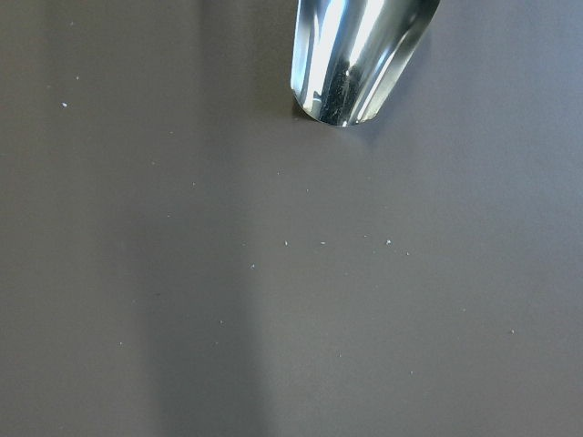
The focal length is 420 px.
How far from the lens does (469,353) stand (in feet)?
1.098

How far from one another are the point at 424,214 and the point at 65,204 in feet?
0.934

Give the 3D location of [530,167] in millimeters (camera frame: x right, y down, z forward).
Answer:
(185, -39, 328)

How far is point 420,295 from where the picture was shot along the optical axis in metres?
0.334

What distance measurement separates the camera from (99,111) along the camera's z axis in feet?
1.090

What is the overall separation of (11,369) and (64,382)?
1.77 inches

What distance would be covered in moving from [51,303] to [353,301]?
9.56 inches

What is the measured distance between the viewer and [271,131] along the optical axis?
33.1 cm

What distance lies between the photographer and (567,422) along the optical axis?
33.5cm

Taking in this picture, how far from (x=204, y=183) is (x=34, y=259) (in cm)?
15.1

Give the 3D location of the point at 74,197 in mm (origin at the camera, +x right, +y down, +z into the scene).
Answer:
(-174, -16, 335)

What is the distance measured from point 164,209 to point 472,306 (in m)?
0.256

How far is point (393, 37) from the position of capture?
305 mm

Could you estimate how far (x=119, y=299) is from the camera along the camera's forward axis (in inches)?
13.29

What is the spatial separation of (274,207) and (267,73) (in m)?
0.105

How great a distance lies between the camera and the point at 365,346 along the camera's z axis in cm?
33.6

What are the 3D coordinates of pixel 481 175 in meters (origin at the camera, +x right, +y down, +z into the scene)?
(0.147, -0.033, 0.329)

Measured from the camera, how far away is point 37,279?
33.8 cm
